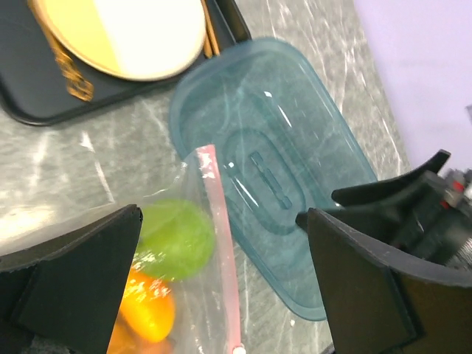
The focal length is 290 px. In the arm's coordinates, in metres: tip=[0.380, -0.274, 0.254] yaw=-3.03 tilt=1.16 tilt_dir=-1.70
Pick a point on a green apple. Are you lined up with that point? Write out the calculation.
Green apple: at (173, 236)
Where the gripper would land if it went straight down: (161, 224)
Offset right in the image ≈ 0.010 m
Offset up in the image ≈ -0.010 m
Image right, in the arm's axes = (cos(yaw), sin(yaw)) = (cos(-3.03), sin(-3.03)) = (-0.994, -0.111)
Image up, in the arm's axes = (-sin(yaw), cos(yaw)) = (0.111, -0.994)
Move = offset right · image right + offset up · image up = 0.010 · (-0.994, -0.111) + (-0.010) · (0.111, -0.994) = (-0.011, 0.009) m
New position = tip + move = (0.380, -0.274) + (-0.011, 0.009) = (0.369, -0.265) m
Distance to move = √((-0.011)² + 0.009²) = 0.014 m
Lined up (within 0.02 m)? 0.014 < 0.02, so yes
